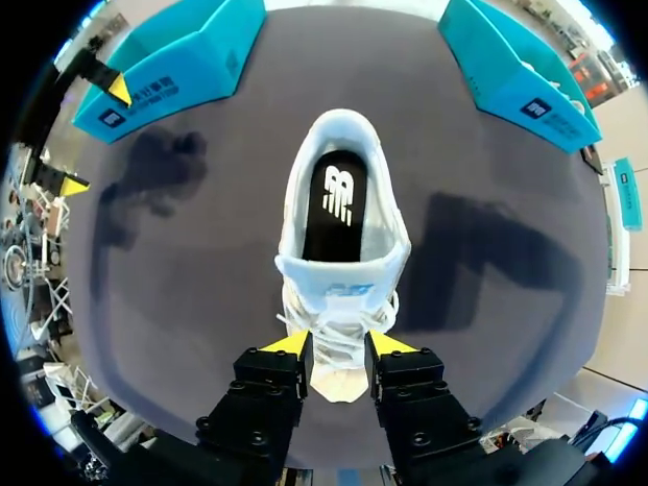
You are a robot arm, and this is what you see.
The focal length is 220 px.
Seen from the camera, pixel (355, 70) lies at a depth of 26.8 cm.
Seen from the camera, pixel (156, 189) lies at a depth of 26.7 cm.
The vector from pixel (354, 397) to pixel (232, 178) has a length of 29.6 cm.
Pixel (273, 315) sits 25.2 cm from the camera.
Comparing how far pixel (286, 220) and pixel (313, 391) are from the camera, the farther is pixel (313, 391).
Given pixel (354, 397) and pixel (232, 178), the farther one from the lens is pixel (232, 178).
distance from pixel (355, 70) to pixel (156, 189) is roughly 36.4 cm
